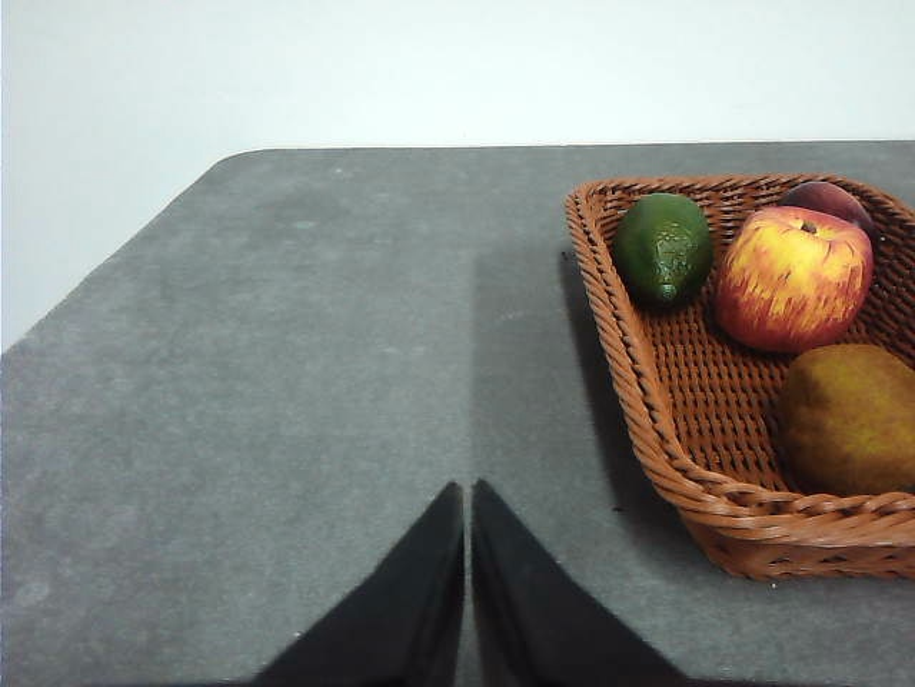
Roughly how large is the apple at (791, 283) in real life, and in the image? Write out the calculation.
Actual size ~ 7.5 cm
Opposite edges: (765, 349), (820, 212)
Size in the image = sqrt((820 - 765)**2 + (349 - 212)**2) = 148 px
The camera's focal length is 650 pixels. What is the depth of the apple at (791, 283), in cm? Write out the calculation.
Depth = focal length * actual size / size in the image = 650 * 7.5 / 148 = 32.9 cm
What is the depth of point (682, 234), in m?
0.36
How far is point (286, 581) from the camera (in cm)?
24.5
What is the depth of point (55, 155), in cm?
69.4
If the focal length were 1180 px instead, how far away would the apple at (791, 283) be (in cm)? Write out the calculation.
Depth = focal length * actual size / size in the image = 1180 * 7.5 / 148 = 59.8 cm
